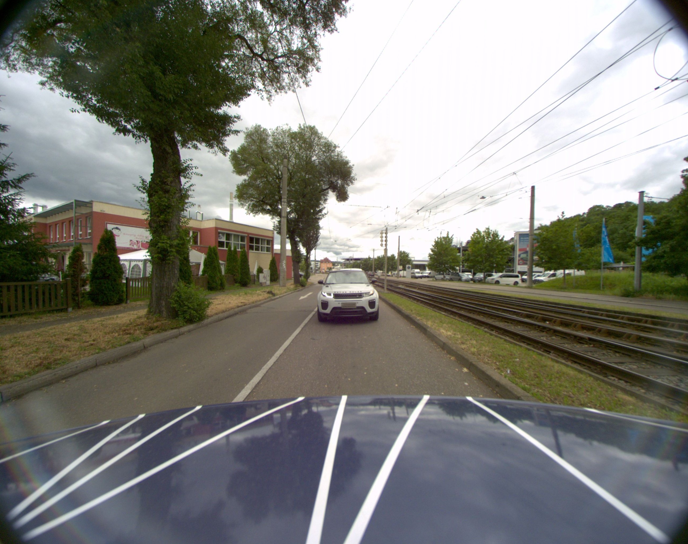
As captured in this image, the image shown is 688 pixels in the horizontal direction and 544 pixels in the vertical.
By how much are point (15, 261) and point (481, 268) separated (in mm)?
41085

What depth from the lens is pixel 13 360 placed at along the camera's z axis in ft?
13.4

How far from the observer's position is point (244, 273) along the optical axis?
21.2 m

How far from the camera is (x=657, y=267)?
637 inches

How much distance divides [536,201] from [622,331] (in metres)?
24.4

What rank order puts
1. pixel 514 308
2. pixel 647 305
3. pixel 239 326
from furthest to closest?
1. pixel 647 305
2. pixel 514 308
3. pixel 239 326

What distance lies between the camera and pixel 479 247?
34631 millimetres

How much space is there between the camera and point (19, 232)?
751 centimetres

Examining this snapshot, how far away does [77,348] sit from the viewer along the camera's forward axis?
472 centimetres

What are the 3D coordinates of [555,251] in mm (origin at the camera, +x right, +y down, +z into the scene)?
(21059, -2013, 24026)

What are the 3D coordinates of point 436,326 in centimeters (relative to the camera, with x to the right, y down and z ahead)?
(267, 156, 696)

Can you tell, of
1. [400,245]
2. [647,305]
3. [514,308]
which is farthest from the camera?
[400,245]

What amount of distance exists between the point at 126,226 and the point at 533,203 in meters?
40.5

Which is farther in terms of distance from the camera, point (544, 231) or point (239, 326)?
point (544, 231)

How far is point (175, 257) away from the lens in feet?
22.0

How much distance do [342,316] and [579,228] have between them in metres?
29.6

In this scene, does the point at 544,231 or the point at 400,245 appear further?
the point at 400,245

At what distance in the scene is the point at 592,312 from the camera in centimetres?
1051

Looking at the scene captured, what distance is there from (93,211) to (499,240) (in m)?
45.9

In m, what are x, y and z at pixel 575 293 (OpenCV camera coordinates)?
(20.82, 1.95, 21.67)

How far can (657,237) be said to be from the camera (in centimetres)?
1655

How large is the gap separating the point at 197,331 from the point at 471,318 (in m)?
9.73

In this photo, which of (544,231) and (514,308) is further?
(544,231)
